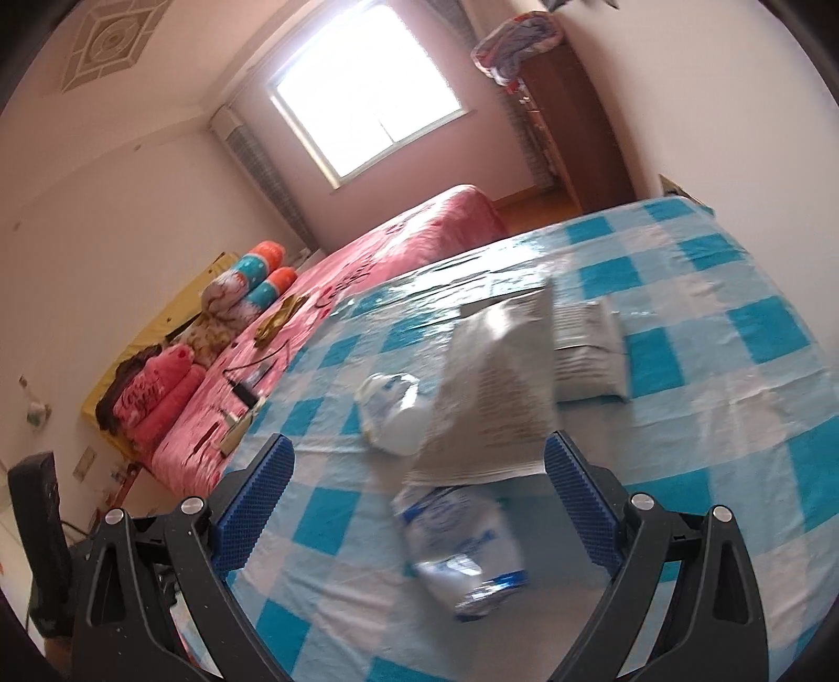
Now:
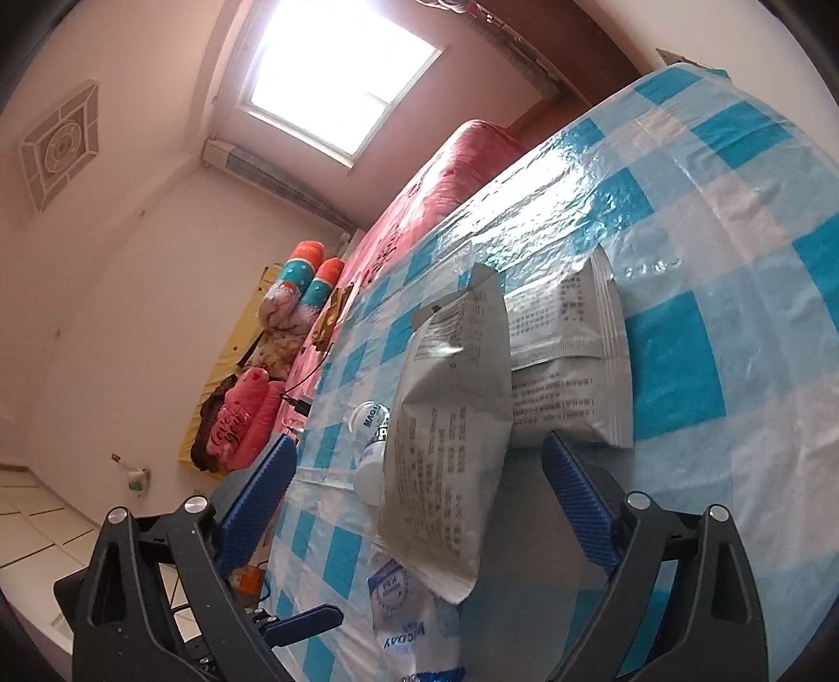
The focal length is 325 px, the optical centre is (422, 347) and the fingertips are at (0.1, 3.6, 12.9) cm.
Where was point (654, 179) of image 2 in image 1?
[645, 266]
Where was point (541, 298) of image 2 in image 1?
[570, 313]
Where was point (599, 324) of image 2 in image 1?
[609, 334]
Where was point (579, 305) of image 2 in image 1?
[596, 322]
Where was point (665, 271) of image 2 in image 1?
[648, 315]
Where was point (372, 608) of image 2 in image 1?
[401, 544]
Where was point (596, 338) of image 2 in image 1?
[608, 341]
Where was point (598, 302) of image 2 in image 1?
[607, 323]
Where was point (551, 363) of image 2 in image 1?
[581, 347]
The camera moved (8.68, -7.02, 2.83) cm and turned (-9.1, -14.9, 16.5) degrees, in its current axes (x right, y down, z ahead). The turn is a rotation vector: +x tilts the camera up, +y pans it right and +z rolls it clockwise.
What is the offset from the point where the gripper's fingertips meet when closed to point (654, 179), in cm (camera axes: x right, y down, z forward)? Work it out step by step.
Same point in image 1: (645, 266)
Lens distortion: too large to triangulate
Depth ~ 13.3 cm
Right of the camera ~ 13.5 cm
Down from the camera ~ -9.8 cm
Offset = (right, down, depth) - fingertips = (13.5, -9.8, 13.3) - (0.1, 3.6, 12.9) = (13.4, -13.4, 0.4) cm
If I closed now, would that point be between the fingertips? no
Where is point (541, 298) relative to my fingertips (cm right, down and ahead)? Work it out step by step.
Same point in image 1: (570, 313)
Lens distortion: too large to triangulate
Depth ~ 15.1 cm
Right of the camera ~ 5.9 cm
Down from the camera ~ -2.4 cm
Offset = (right, down, depth) - fingertips = (5.9, -2.4, 15.1) - (0.1, 3.6, 12.9) = (5.8, -6.0, 2.2) cm
If I closed now, would that point be between the fingertips? no
